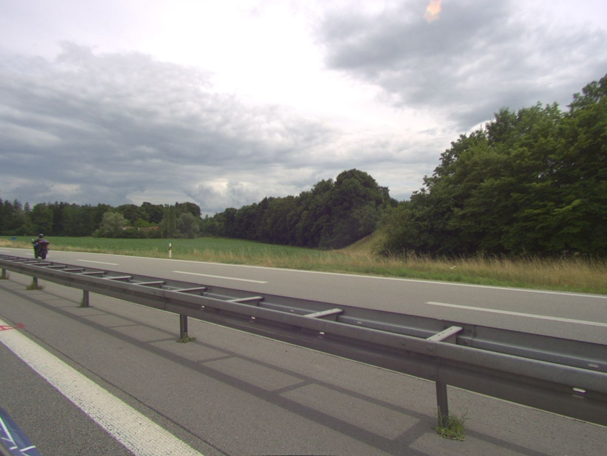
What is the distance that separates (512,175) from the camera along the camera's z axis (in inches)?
1087

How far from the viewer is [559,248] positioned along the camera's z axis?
23.9 m

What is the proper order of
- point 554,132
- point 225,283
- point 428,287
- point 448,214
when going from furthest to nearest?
1. point 448,214
2. point 554,132
3. point 225,283
4. point 428,287

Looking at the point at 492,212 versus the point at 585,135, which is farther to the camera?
the point at 492,212

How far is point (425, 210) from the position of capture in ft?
105

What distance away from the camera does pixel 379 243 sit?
3477 centimetres

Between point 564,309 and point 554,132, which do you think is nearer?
point 564,309

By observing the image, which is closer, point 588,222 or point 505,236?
point 588,222

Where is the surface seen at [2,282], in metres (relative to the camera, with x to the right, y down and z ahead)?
(-10.37, 1.82, 12.87)

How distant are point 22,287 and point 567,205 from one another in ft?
93.2

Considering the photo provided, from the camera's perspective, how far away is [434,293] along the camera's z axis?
422 inches

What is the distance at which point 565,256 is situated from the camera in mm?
22974

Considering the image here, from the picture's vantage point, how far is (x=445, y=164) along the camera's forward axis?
4270cm

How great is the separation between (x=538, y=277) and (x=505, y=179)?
11785mm

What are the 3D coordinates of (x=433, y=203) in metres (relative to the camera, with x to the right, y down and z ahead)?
(11.03, -2.04, 32.31)

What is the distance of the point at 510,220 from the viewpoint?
28.4 meters

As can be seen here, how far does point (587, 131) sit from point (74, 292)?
98.4ft

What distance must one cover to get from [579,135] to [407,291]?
21.9m

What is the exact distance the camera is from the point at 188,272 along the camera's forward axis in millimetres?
17149

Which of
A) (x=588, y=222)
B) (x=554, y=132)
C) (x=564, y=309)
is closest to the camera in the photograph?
(x=564, y=309)

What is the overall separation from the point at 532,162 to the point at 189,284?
23.5m

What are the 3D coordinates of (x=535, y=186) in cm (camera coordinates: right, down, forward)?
(1503, -261, 2477)

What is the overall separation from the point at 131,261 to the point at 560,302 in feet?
76.1
